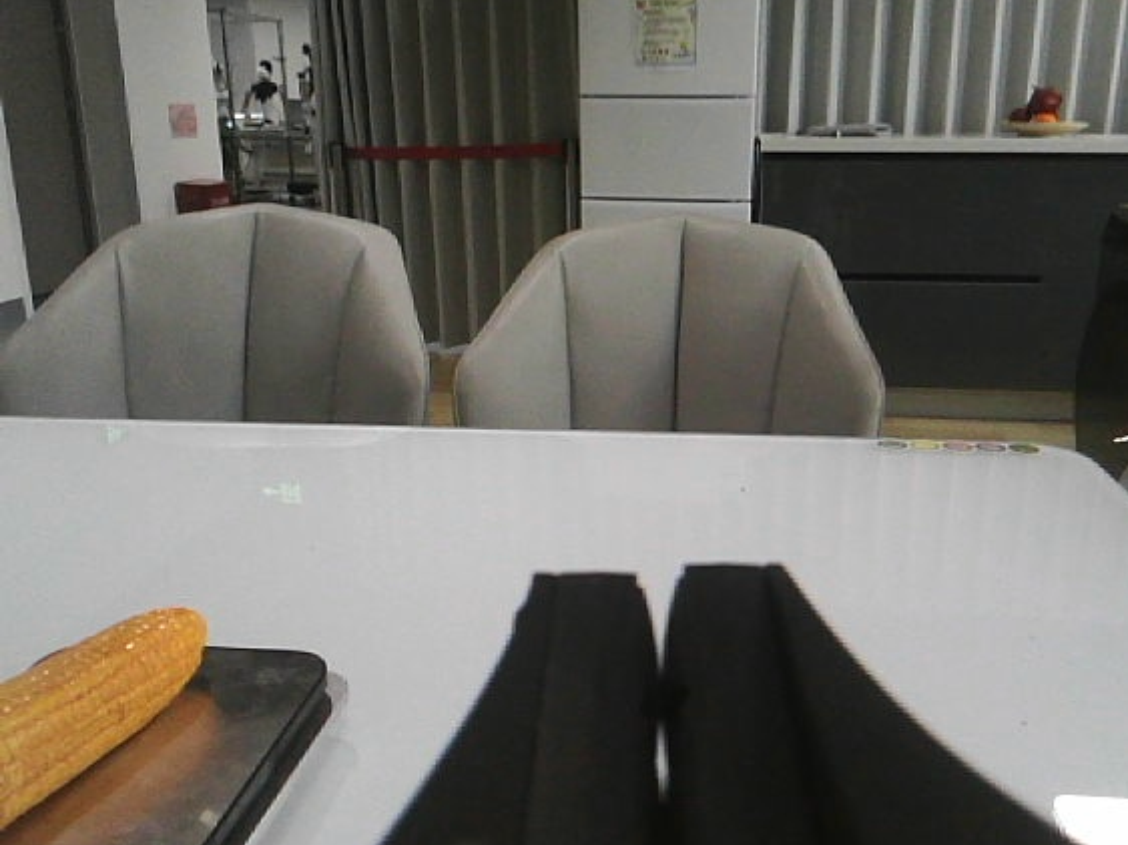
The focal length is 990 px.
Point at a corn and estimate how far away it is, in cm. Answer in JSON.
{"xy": [87, 697], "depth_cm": 37.6}
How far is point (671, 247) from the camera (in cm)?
122.0
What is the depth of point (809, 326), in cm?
111.3
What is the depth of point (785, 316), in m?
1.15
